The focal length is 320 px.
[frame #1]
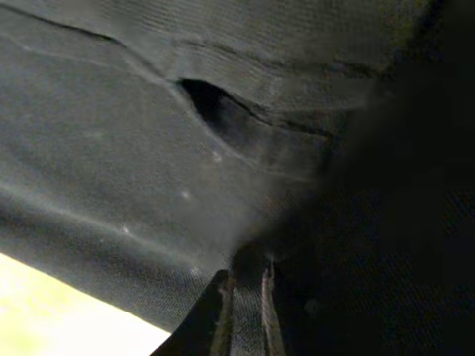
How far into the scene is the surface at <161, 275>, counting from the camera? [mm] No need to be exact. around 121 mm
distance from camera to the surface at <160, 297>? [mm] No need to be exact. around 122 mm
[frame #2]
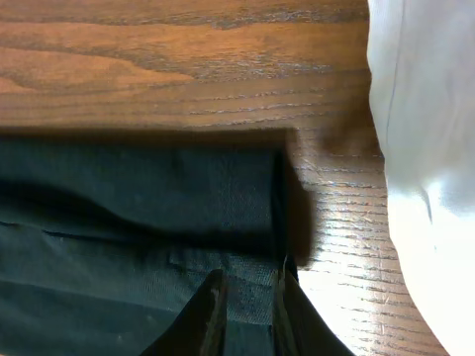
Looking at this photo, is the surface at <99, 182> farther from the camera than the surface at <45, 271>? no
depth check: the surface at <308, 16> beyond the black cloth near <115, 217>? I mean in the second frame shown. no
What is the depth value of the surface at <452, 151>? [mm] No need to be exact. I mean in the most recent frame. around 109 mm
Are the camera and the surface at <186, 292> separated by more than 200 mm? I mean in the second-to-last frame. no
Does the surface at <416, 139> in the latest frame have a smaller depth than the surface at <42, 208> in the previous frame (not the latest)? yes
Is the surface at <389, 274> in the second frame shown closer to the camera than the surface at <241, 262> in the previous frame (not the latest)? no
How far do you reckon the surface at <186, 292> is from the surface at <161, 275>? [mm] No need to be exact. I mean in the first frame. around 12 mm
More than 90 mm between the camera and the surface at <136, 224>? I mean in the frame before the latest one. yes
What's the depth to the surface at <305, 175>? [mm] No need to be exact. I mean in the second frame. around 136 mm
